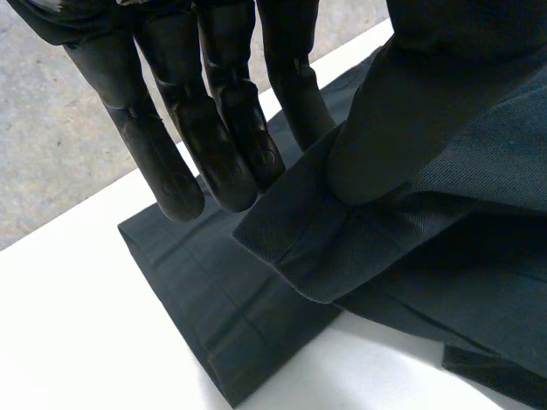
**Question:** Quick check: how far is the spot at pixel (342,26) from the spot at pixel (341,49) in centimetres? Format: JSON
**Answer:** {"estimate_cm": 6.0}

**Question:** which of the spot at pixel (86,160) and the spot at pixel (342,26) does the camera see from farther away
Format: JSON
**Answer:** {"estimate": "spot at pixel (342,26)"}

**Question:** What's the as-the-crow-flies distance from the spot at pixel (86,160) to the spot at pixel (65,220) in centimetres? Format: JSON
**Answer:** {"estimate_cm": 10.8}

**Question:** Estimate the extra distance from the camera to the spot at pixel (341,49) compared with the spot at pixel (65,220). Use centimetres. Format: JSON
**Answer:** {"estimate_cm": 21.9}

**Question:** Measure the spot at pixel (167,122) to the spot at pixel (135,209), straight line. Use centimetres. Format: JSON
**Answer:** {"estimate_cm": 24.3}

